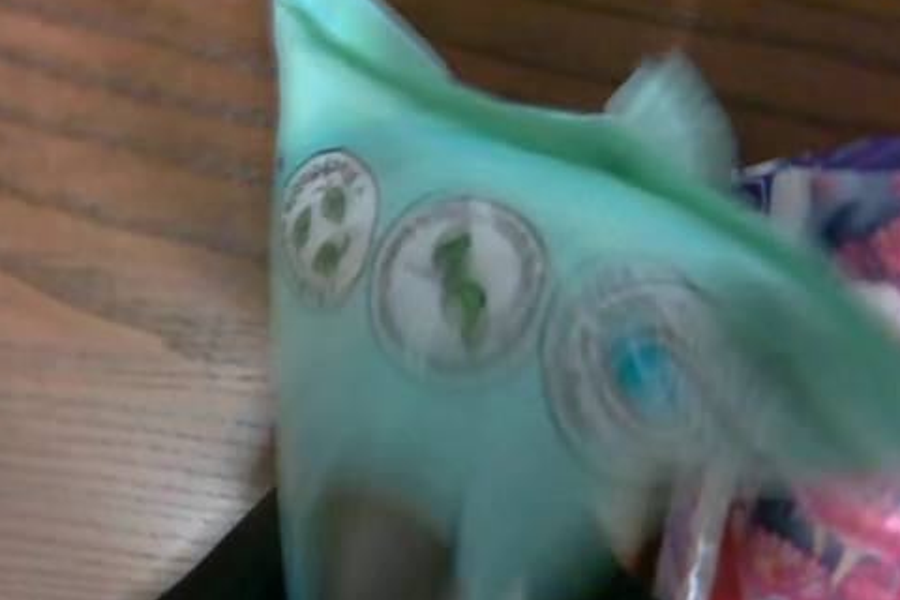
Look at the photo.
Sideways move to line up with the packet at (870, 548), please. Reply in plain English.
Looks like 2.5 in right.
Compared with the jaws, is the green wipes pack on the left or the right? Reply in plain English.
Easy: right.
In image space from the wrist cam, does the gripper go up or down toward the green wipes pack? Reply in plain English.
Go up.
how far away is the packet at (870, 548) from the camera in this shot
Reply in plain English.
It's about 3.2 in away.
